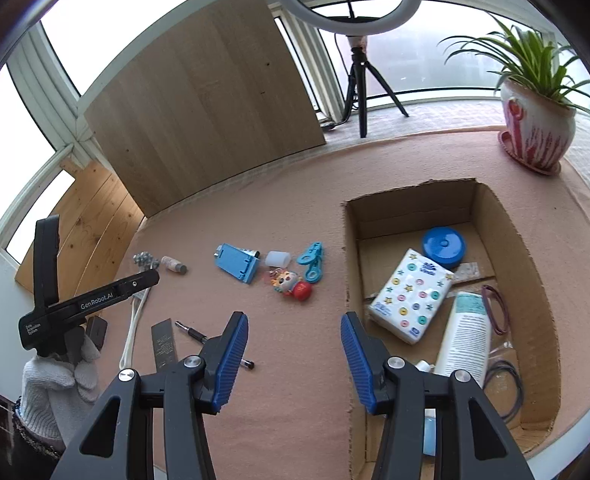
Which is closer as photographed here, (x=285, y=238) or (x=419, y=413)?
(x=419, y=413)

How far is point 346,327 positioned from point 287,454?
164mm

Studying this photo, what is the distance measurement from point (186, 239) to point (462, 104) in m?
0.741

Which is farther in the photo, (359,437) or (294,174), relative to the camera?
(294,174)

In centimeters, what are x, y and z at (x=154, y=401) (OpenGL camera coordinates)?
(-5.2, -5.8, -5.9)

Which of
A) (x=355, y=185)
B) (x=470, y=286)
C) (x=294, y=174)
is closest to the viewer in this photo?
(x=470, y=286)

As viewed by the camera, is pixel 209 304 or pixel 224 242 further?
pixel 224 242

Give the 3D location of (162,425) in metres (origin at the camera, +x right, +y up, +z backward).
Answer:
(-0.179, -0.242, -0.198)

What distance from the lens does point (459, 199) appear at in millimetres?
208

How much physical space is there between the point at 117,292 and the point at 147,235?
16.01 inches

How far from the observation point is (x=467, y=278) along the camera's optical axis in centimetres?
18.7

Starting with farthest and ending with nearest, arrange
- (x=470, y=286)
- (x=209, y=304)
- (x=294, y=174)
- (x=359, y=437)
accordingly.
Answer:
(x=294, y=174), (x=209, y=304), (x=470, y=286), (x=359, y=437)

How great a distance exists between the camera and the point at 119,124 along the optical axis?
410 millimetres

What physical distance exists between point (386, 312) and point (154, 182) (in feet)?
1.972

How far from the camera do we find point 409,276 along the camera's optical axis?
186mm

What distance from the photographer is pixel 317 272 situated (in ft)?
0.869

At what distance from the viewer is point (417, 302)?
0.561 ft

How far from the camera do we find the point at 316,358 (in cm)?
20.6

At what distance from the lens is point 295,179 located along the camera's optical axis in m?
0.407

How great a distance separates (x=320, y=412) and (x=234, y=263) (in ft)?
0.721

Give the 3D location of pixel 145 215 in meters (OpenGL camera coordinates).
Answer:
(-0.443, 0.082, -0.591)

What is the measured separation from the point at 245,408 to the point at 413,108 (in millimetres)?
664

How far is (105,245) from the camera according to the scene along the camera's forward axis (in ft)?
1.580
